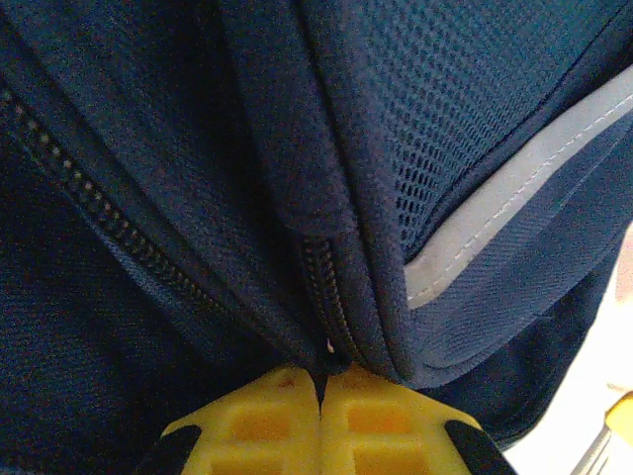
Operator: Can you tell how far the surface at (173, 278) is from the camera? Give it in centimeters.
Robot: 6 centimeters.
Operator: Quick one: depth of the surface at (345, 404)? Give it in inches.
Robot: Close to 3 inches.
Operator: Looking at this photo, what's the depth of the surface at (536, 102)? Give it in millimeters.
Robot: About 87 millimeters from the camera.
